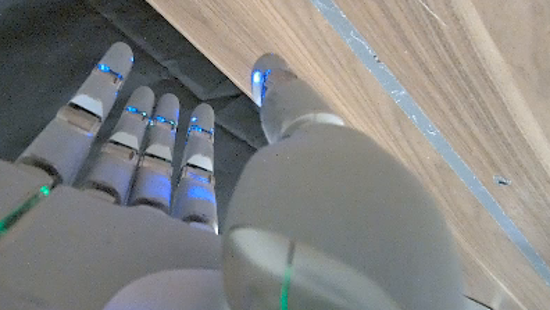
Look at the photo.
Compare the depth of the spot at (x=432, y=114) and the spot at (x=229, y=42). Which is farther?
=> spot at (x=229, y=42)
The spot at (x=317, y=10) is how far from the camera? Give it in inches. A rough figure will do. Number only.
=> 11
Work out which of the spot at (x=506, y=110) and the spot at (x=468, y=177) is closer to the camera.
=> spot at (x=506, y=110)
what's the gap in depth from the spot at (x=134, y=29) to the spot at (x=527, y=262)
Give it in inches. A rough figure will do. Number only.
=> 5
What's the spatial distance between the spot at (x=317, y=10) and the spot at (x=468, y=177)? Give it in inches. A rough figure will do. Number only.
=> 10
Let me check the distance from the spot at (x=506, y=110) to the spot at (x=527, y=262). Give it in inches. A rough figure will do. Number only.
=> 14
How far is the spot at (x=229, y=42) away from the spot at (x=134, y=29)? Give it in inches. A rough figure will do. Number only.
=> 6
